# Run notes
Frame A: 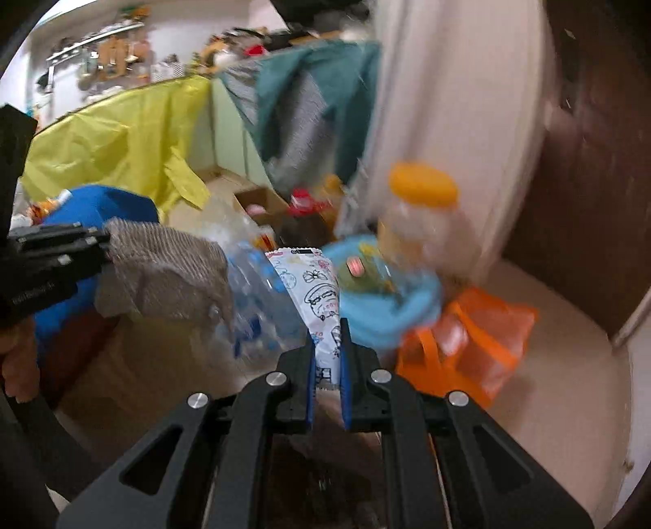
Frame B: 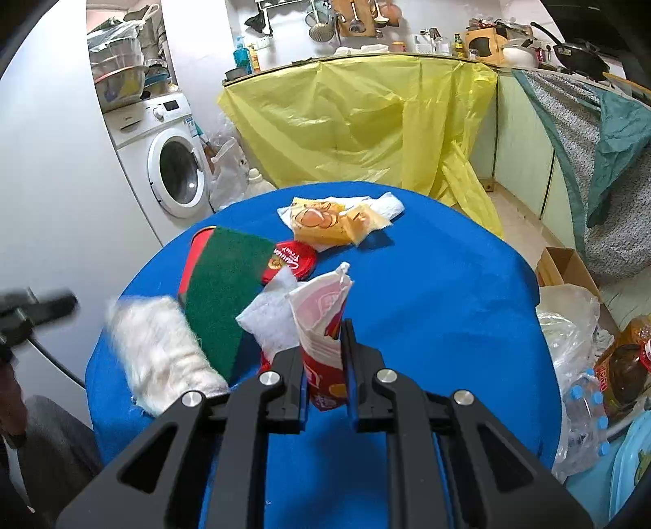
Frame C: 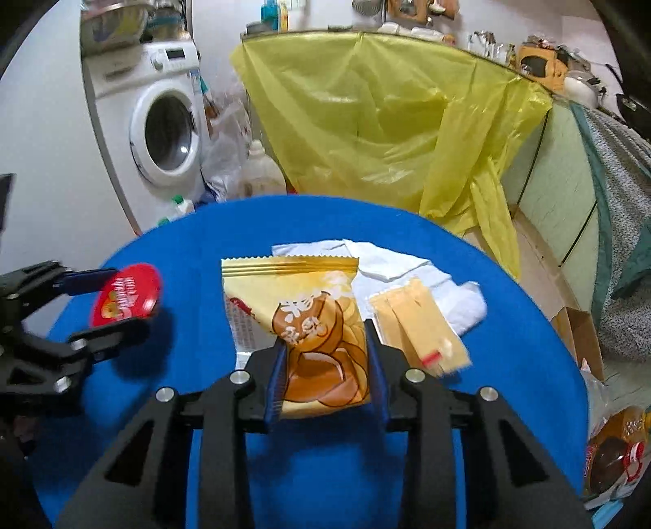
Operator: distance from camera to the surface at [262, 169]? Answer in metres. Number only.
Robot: 0.870
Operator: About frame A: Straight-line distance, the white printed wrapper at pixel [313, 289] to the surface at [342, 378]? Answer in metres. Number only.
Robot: 0.051
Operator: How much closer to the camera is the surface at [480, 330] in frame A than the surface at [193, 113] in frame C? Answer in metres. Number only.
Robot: 0.386
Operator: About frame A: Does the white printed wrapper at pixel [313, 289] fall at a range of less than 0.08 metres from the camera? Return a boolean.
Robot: False
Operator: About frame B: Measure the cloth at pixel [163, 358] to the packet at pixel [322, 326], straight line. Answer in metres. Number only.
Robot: 0.125
